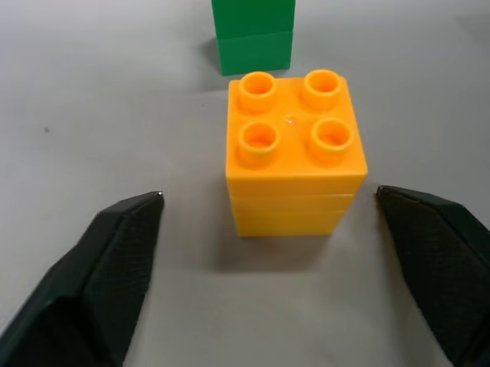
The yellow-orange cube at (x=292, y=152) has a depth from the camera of 6.8 cm.
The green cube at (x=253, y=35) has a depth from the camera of 11.4 cm.
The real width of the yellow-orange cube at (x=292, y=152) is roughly 3.0 cm.
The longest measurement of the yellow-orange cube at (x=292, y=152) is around 4.4 cm.
